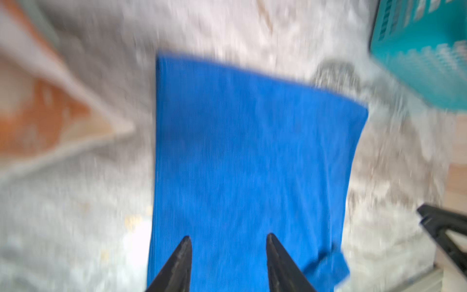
> Is the towel at (256, 138) rightward of where the gripper currently is?
1) Yes 2) No
1
> Per the end effector's camera, does it need to go up or down to point at the teal basket at (419, 43)?
1) down 2) up
2
> Along the gripper frame's vertical axis, how far is the towel at (256, 138) from where the gripper points?
14 mm up
> how much to nudge the hand left or right for the teal basket at (419, 43)
1) 244 mm to the left 2) 244 mm to the right
2
